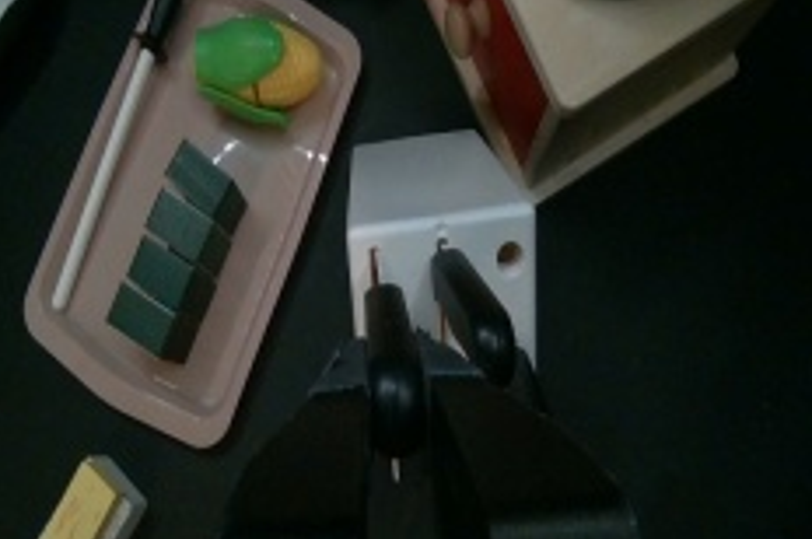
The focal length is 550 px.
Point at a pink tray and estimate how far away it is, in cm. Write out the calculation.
Position in the image: (194, 400)
Opposite edges: (86, 157), (298, 239)
Apparent size = √((298 − 86)² + (239 − 157)²) = 227 px
True size ≈ 15.0 cm
Distance = focal length × true size ÷ apparent size = 550 × 15.0 ÷ 227 = 36.3 cm
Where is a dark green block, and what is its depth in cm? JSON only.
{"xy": [194, 176], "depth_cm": 31.8}
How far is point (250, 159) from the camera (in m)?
0.356
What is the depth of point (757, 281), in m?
0.324
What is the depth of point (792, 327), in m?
0.318
